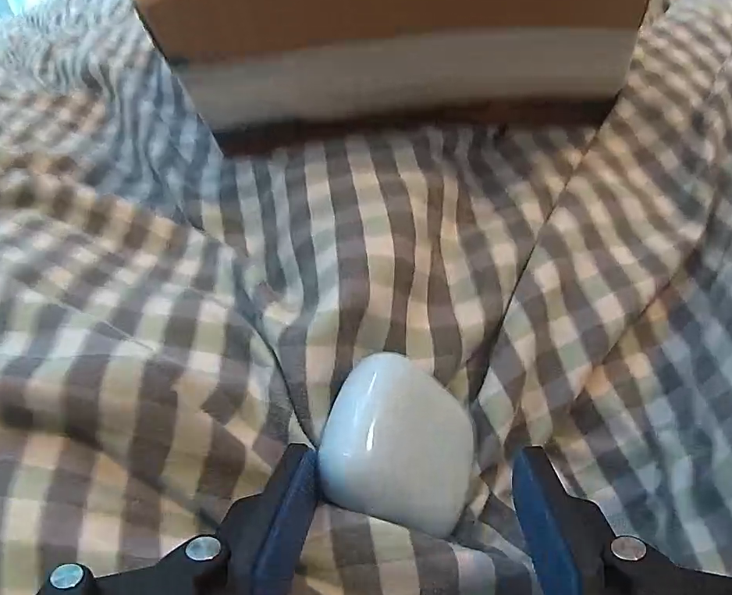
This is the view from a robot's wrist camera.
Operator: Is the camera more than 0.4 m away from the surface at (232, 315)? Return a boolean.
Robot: false
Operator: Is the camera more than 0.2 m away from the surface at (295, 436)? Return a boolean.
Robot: false
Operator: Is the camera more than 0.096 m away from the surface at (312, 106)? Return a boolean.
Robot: true
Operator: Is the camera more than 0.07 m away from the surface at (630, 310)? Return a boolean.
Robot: true
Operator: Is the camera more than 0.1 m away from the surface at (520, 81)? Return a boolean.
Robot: true
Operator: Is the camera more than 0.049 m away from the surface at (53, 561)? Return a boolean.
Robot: true
